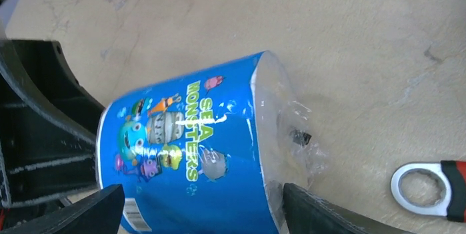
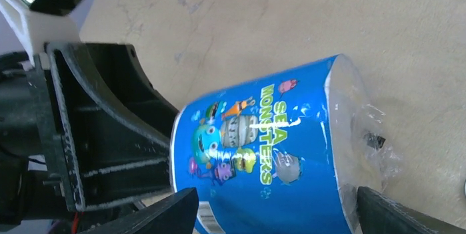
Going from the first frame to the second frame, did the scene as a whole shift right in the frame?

yes

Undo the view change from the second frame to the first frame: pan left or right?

left

